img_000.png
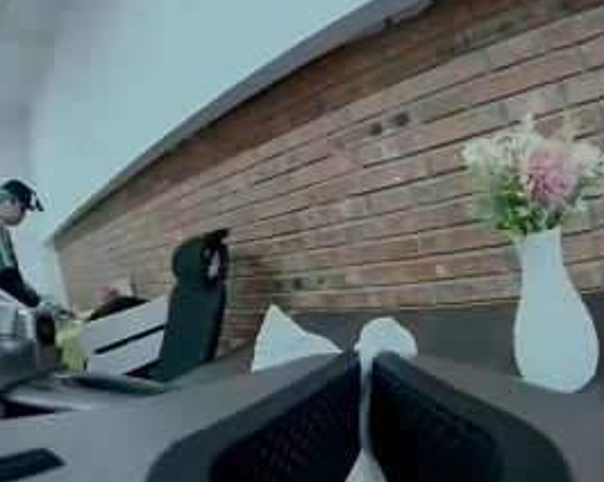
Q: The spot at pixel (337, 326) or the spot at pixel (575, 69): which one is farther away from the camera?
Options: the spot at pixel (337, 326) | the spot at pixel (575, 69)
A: the spot at pixel (337, 326)
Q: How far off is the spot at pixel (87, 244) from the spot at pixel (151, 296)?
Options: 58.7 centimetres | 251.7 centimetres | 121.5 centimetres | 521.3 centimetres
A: 121.5 centimetres
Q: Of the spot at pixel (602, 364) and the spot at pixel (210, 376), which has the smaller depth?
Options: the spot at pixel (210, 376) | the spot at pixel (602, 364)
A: the spot at pixel (602, 364)
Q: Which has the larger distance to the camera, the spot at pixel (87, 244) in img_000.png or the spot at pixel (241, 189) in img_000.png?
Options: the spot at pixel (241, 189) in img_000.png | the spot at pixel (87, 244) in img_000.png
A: the spot at pixel (87, 244) in img_000.png
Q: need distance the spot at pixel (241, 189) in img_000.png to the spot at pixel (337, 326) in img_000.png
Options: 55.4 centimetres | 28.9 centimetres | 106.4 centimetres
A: 55.4 centimetres
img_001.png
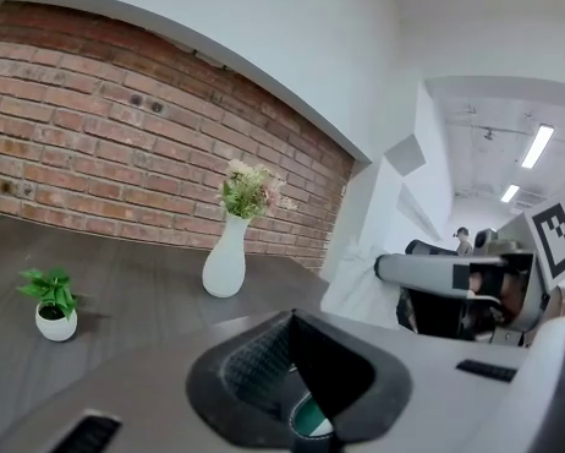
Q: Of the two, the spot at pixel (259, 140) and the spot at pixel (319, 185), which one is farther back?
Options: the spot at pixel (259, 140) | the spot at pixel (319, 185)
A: the spot at pixel (319, 185)
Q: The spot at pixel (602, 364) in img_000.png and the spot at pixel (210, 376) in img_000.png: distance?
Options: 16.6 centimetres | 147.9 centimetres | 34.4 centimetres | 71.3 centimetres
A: 71.3 centimetres
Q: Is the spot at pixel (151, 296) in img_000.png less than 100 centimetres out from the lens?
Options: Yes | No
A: No
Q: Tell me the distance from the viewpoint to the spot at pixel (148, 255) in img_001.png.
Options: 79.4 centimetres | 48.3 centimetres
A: 48.3 centimetres
